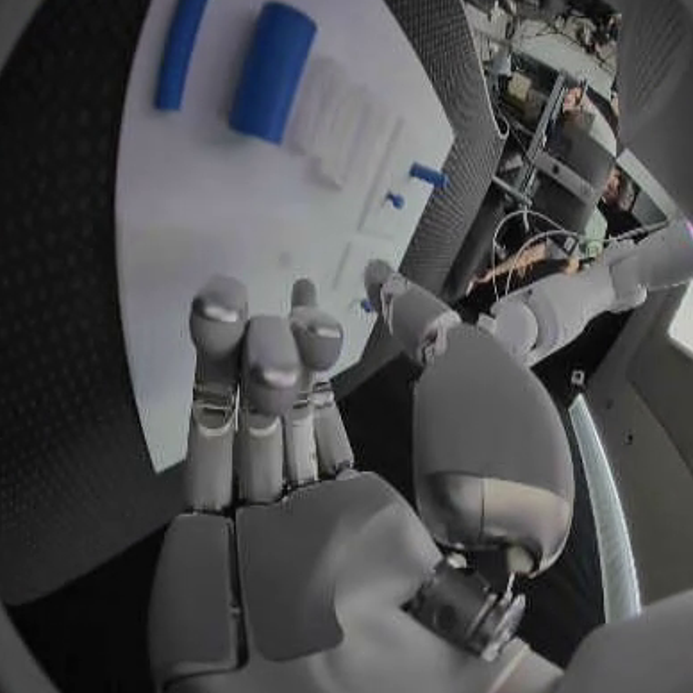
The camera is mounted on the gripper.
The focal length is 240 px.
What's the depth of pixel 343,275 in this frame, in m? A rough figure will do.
0.29 m.
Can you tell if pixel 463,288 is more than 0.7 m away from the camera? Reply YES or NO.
YES.
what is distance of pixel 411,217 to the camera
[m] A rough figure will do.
0.34 m.
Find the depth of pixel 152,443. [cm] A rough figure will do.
18 cm.
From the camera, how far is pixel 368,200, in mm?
242 mm.
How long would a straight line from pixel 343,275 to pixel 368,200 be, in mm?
79 mm.
